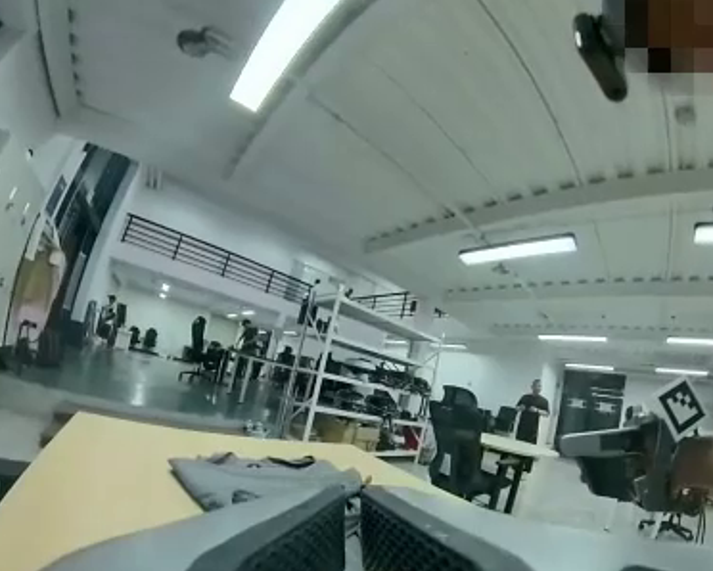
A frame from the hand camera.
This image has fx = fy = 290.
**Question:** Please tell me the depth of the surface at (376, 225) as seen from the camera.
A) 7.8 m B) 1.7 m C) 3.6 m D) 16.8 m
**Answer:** C

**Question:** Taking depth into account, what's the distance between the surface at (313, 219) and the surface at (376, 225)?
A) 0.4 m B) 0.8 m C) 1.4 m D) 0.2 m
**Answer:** B

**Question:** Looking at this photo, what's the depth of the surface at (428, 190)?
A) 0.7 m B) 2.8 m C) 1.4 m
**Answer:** B

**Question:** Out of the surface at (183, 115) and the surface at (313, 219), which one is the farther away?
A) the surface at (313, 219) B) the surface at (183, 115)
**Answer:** A

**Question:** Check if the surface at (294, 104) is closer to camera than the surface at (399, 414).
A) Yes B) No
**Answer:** A

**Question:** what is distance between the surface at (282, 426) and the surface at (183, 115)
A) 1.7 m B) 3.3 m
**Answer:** B

